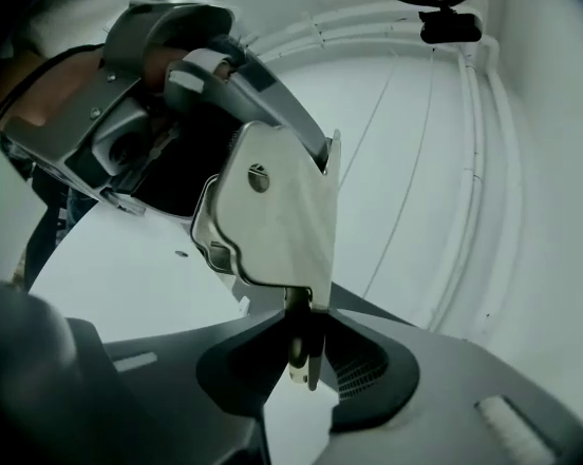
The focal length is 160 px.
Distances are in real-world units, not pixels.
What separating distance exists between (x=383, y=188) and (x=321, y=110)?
754 millimetres

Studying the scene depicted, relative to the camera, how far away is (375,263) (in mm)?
575

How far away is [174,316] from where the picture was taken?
35.7cm

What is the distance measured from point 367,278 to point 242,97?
0.659 m

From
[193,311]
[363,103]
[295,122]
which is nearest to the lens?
[295,122]

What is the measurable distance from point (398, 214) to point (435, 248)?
19.8 cm

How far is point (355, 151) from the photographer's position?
0.723m

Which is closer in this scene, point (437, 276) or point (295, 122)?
point (295, 122)

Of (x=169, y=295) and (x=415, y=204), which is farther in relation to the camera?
(x=415, y=204)

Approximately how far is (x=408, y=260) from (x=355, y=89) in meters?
1.164

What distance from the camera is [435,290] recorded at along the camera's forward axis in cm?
36.7

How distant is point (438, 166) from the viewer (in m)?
0.490

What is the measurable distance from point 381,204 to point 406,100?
69.9 centimetres

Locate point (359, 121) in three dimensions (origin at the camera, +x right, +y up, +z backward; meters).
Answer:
(0.380, 0.640, -0.746)

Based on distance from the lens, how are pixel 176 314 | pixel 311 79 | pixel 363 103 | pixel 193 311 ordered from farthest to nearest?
pixel 311 79 > pixel 363 103 > pixel 193 311 > pixel 176 314

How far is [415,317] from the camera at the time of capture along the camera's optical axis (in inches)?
16.41

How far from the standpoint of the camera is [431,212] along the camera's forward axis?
1.602 ft

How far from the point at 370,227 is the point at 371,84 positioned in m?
1.029

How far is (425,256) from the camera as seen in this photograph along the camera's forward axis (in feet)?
1.562

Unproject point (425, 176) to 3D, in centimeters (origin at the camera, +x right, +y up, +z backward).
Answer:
(56.6, 23.7, -52.0)

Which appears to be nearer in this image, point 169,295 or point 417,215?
point 169,295

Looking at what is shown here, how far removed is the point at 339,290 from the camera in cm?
36.0

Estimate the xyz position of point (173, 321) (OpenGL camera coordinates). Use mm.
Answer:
(-308, -229, -343)
